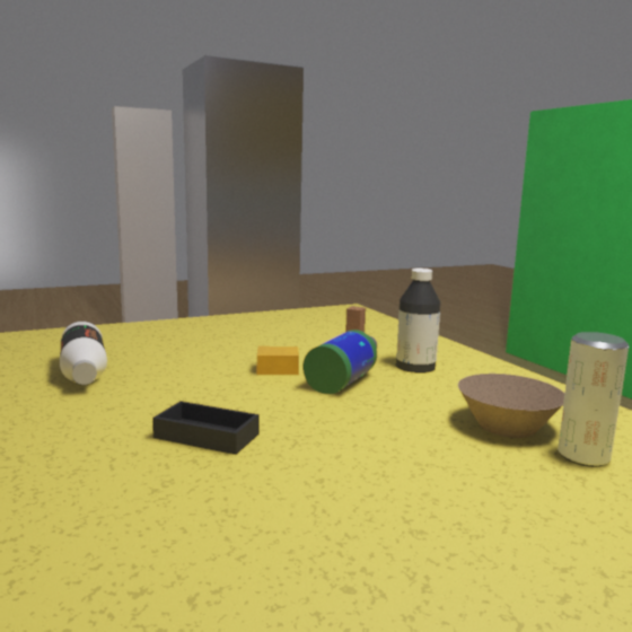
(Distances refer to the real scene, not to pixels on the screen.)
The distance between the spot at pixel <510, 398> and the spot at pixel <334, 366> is 0.230 meters.
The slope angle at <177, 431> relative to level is 90°.
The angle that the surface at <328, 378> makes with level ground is 90°.
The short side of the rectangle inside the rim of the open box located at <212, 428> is 0.048 meters.
